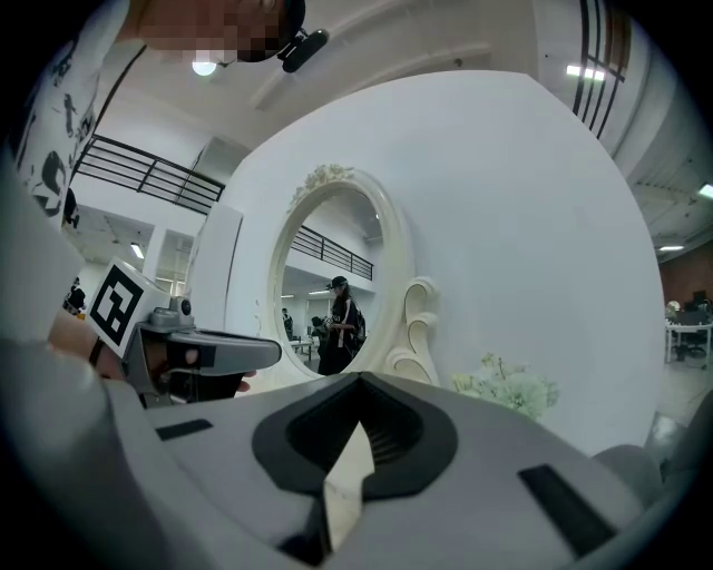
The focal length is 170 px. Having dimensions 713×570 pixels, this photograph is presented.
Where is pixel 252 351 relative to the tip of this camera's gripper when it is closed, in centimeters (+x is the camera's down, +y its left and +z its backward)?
(0.6, 9.2, -2.8)

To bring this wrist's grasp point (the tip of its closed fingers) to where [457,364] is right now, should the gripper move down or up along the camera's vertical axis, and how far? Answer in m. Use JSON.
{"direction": "down", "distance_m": 0.079}

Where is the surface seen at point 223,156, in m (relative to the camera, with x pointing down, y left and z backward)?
(-2.862, 2.971, -2.509)

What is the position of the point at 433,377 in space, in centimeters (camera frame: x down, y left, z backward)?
(15.2, -12.4, -24.9)

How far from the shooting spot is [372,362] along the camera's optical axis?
11.91 inches

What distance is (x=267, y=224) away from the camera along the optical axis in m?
0.789

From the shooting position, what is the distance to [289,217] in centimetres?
57.0

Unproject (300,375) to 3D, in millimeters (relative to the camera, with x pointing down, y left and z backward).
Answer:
(251, 168, -431)

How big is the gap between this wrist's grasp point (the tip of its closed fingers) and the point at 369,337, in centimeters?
21.9

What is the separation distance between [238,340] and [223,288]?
48.84 inches

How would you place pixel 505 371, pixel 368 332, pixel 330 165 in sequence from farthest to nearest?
1. pixel 330 165
2. pixel 368 332
3. pixel 505 371

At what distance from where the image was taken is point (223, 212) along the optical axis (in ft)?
3.337

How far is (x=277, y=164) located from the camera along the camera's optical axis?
3.129 ft

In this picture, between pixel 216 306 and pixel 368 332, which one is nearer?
pixel 368 332

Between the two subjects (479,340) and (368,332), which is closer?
(479,340)

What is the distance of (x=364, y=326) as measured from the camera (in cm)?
36.2

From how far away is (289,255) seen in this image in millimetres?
610

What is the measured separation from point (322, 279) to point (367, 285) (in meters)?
0.162

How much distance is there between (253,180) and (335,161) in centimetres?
124.0

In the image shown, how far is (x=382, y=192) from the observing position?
355 mm

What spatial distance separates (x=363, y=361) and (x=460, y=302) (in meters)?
0.211

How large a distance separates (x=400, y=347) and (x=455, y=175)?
15.30 inches

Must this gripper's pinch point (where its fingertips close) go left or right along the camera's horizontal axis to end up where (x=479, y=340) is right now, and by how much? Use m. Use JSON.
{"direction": "right", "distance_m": 0.207}

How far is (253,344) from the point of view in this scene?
0.138m

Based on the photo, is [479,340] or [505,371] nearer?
[505,371]

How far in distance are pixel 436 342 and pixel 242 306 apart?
96.4 cm

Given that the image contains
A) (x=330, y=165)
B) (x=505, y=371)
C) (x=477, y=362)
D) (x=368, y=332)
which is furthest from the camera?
(x=330, y=165)
